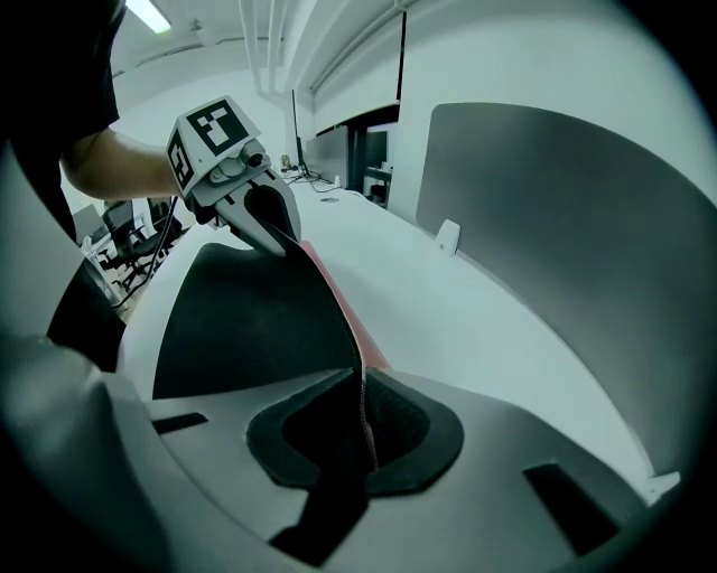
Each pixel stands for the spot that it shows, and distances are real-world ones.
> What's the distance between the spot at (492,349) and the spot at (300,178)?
47.8 inches
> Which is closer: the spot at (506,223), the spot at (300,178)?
The spot at (506,223)
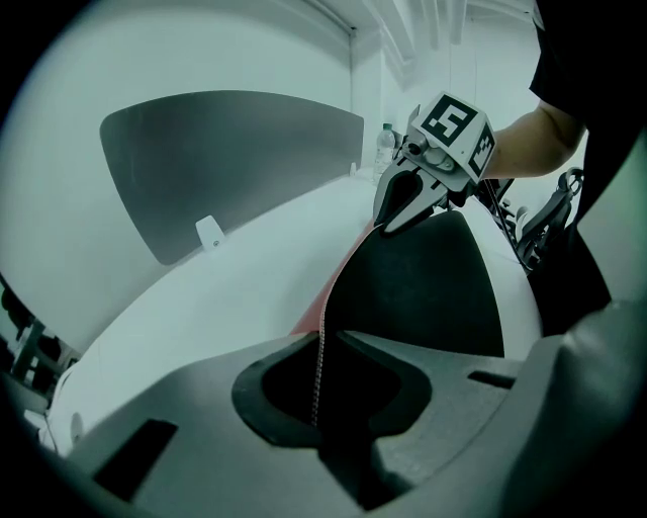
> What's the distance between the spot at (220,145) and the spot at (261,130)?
3.6 inches
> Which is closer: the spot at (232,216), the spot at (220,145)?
The spot at (220,145)
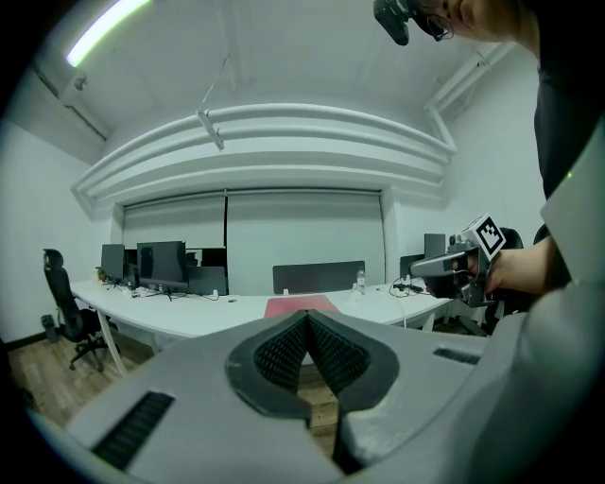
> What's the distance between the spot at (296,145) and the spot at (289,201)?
22.4 inches
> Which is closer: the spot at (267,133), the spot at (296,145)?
The spot at (267,133)
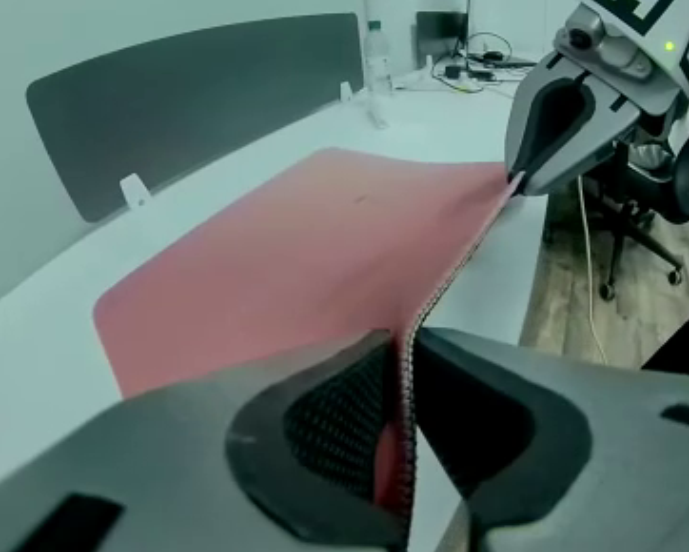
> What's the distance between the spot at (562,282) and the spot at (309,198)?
48.3 inches
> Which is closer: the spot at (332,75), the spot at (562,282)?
The spot at (332,75)
